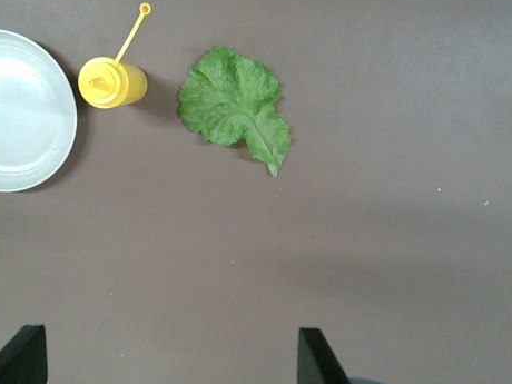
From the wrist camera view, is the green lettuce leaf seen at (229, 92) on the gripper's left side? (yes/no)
no
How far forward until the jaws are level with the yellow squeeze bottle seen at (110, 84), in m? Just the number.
0.242
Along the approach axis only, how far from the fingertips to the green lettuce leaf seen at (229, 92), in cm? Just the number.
37.3
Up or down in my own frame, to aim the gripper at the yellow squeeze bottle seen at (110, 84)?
up
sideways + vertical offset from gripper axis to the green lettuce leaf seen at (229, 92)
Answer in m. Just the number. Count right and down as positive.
[0.045, -0.124]
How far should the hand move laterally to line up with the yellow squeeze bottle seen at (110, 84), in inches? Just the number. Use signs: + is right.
-2.8
